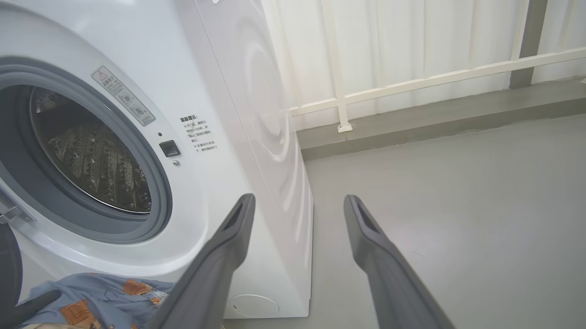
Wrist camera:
Input: What is the Euclidean distance between the surface at x=463, y=35 and the surface at x=60, y=35? Reply in plain English.
Output: Straight line: 51.4 inches.
Input: Let me know the depth of the surface at x=60, y=35. Reply in plain English.
Output: About 9.3 inches.
Input: How far are the surface at x=501, y=59 and the surface at x=390, y=25 from each other? Reply in plain English.
Output: About 20.7 inches, straight-line.
Input: Tell me how far it is between the surface at x=182, y=29 and the surface at x=169, y=253. Reply in plain English.
Output: They're about 15.5 inches apart.
Input: Estimate the camera's range to the surface at x=182, y=29. Reply in plain English.
Output: The camera is 8.5 inches from the surface at x=182, y=29.
Input: Say the depth of the surface at x=227, y=145. Reply in plain English.
Output: I'd say 10.9 inches.
Input: Is the surface at x=501, y=59 further away from the camera than the surface at x=169, y=253? Reply YES or NO.
Output: YES
Input: Depth to the surface at x=390, y=25, please. Reply in plain English.
Output: 38.1 inches.
